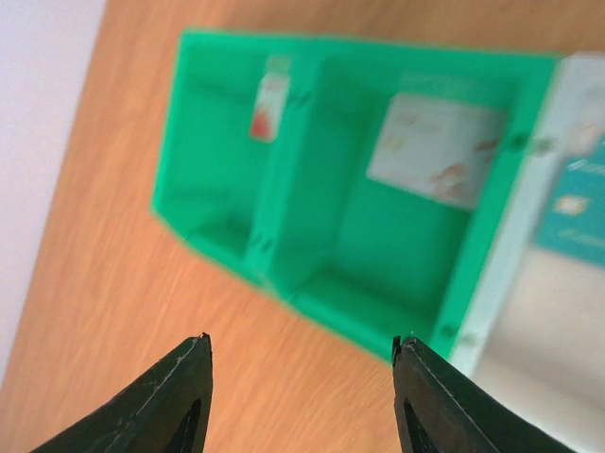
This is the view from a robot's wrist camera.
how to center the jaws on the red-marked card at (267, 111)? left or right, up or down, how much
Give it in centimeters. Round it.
3 cm left, 2 cm up
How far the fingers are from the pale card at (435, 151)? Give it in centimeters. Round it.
Approximately 19 cm
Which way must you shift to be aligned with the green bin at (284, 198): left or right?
Left
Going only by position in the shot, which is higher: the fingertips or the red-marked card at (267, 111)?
The red-marked card at (267, 111)
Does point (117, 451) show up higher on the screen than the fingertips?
No
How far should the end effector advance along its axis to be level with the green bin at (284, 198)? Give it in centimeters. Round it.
Approximately 13 cm
